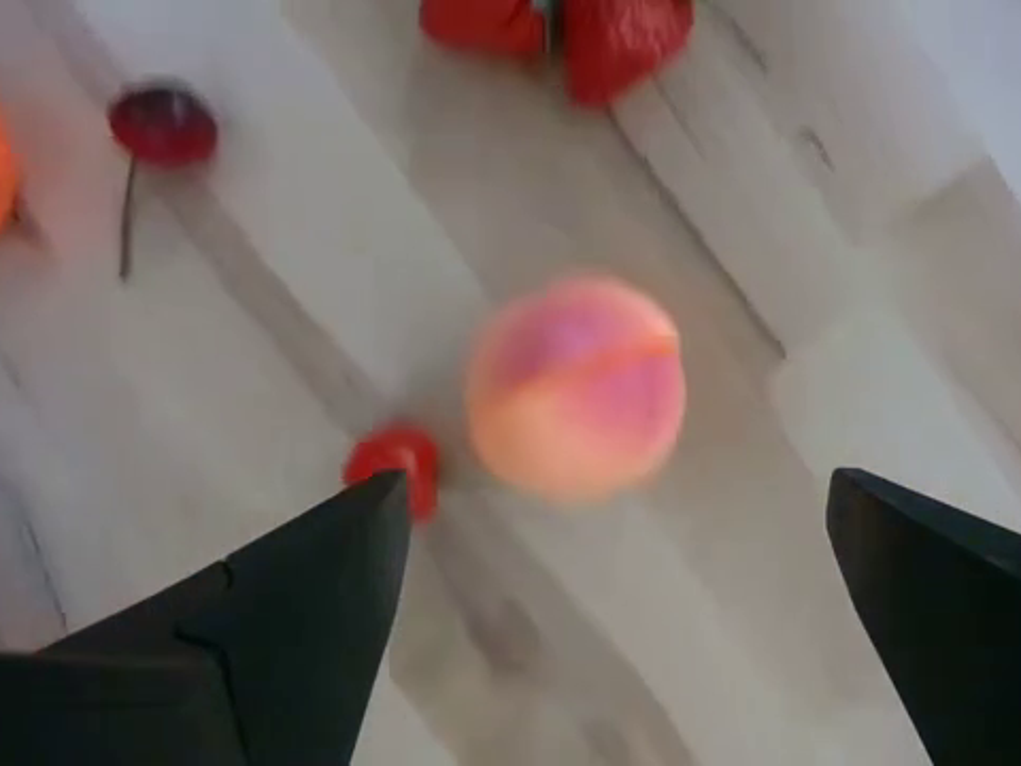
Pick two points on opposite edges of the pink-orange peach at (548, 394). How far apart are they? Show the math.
Real size ≈ 4.9 cm
Opposite edges: (469, 406), (683, 375)
Size in pixels = sqrt((683 - 469)^2 + (406 - 375)^2) = 216 px
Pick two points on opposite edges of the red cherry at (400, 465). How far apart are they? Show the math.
Real size ≈ 2.3 cm
Opposite edges: (359, 442), (437, 486)
Size in pixels = sqrt((437 - 359)^2 + (486 - 442)^2) = 90 px
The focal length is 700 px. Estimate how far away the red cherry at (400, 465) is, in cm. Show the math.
Distance from the camera = focal length * real size / size in pixels = 700 * 2.3 / 90 = 17.9 cm
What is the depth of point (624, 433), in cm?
15.0
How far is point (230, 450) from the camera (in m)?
0.193
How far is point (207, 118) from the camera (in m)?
0.173
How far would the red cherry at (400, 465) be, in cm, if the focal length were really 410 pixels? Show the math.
Distance from the camera = focal length * real size / size in pixels = 410 * 2.3 / 90 = 10.5 cm
